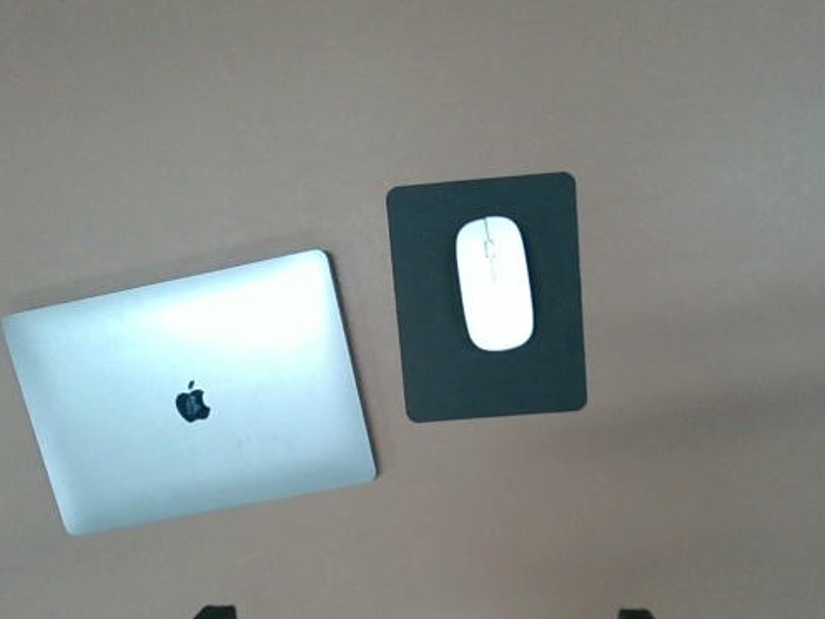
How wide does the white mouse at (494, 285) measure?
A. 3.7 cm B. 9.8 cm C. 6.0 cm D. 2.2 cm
C.
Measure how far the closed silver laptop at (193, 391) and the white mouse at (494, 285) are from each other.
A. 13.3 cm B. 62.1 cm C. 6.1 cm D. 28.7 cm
D.
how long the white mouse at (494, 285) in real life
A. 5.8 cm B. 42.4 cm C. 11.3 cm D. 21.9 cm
C.
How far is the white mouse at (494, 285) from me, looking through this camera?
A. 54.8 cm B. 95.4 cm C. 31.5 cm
A.
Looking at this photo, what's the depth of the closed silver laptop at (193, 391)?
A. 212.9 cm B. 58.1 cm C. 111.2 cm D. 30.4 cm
B.
